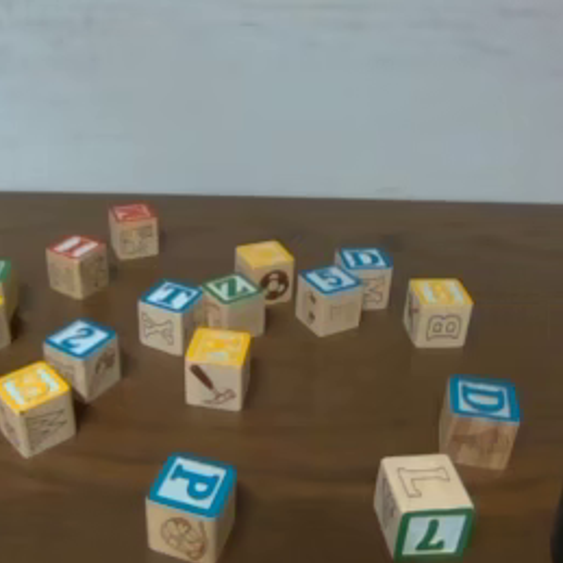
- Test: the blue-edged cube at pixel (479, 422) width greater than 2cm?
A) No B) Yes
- B) Yes
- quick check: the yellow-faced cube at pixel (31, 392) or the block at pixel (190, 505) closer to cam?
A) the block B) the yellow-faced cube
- A) the block
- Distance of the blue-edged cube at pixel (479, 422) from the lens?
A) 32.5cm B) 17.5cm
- A) 32.5cm
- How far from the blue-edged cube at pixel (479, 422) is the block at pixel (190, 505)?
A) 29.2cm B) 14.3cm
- B) 14.3cm
